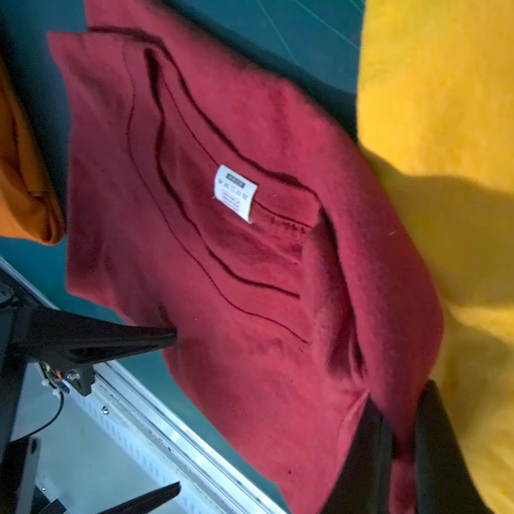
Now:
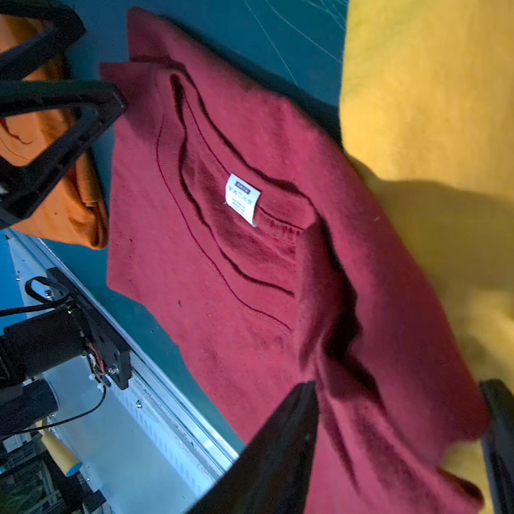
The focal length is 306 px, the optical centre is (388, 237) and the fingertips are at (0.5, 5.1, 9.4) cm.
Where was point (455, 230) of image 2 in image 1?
[481, 231]
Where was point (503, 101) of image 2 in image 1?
out of view
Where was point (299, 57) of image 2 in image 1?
[301, 35]
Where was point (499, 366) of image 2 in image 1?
out of view
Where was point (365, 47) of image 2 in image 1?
[391, 29]
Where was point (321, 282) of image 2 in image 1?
[333, 286]
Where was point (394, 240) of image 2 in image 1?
[409, 251]
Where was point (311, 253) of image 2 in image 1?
[323, 256]
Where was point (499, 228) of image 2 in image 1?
out of view
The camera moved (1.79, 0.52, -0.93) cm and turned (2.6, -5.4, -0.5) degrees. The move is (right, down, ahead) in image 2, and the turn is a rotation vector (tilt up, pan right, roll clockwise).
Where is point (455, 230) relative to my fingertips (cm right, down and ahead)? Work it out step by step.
Same point in image 1: (481, 231)
Lens distortion: small
Corrected for the turn = (481, 231) rotated by (-2.6, 5.4, 0.5) degrees = (514, 246)
Parallax in x = 514 - 455 = 59 px
Pixels from centre = 514 - 388 = 126 px
Depth = (focal length * move right - pixels from centre * move ahead) / parallax = (306 * 1.79 - 126 * (-0.93)) / 59 = (547.74 - (-117.18)) / 59 = 664.92 / 59 = 11.3 cm
Right of the camera = (x - centre x) * depth / focal length = (455 - 388) * 11.3 / 306 = 2.5 cm
Down from the camera = (y - centre y) * depth / focal length = (230 - 237) * 11.3 / 306 = -0.3 cm
Offset = (right, down, depth) - fingertips = (2.5, -0.3, 11.3) - (0.5, 5.1, 9.4) = (2.0, -5.4, 1.9) cm
If I closed now, would that point be between the fingertips? no
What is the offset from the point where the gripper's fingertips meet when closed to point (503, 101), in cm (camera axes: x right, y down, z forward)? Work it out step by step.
Same point in image 1: out of view, so can't triangulate
Depth: about 9.2 cm
Right of the camera: about 3.4 cm
Down from the camera: about -3.8 cm
Offset = (right, down, depth) - fingertips = (3.4, -3.8, 9.2) - (0.5, 5.1, 9.4) = (2.9, -8.9, -0.2) cm
If I closed now, would that point be between the fingertips? no
